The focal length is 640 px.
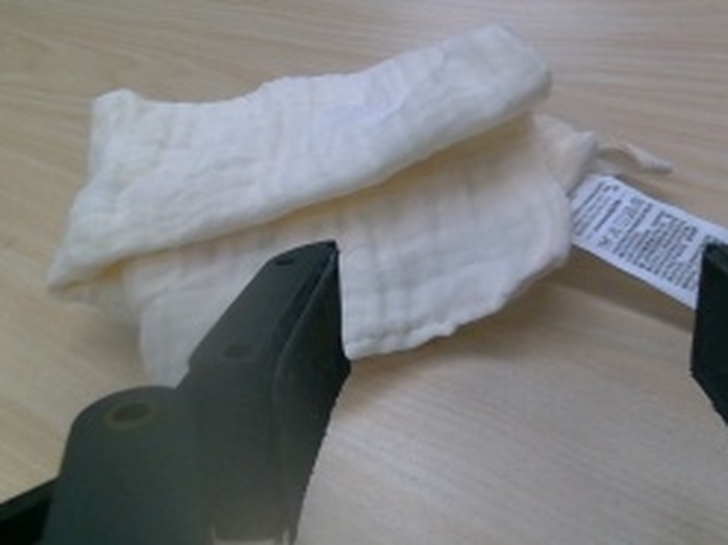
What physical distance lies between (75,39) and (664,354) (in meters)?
0.36

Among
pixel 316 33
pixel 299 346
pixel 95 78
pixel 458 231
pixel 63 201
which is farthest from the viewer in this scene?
pixel 95 78

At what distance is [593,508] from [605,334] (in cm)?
4.5

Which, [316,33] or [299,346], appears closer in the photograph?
[299,346]

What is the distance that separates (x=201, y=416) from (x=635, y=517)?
0.10 metres

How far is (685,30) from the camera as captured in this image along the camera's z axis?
22.6cm

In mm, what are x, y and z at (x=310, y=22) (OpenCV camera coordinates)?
(-25, -122, 314)

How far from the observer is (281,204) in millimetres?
182

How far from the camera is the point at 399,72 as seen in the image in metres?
0.20

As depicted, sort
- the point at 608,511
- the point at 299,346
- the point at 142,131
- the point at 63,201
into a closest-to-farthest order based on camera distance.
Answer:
the point at 299,346 < the point at 608,511 < the point at 142,131 < the point at 63,201

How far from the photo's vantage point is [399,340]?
172mm

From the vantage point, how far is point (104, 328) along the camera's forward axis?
8.58 inches

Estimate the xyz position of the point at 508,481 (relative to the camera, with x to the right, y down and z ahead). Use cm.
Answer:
(3.3, 4.7, 14.4)

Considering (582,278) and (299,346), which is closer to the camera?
(299,346)

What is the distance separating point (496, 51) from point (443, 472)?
0.387 feet

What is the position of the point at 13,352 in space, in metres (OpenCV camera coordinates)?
(-0.110, 0.025, 0.224)

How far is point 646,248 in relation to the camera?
0.528ft

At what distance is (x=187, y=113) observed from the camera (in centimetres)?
21.9

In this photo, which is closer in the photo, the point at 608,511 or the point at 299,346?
the point at 299,346

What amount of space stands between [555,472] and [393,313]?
0.193 feet

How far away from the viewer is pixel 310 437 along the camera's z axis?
0.271ft

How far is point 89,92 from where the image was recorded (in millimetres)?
331

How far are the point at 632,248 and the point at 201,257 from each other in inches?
4.68
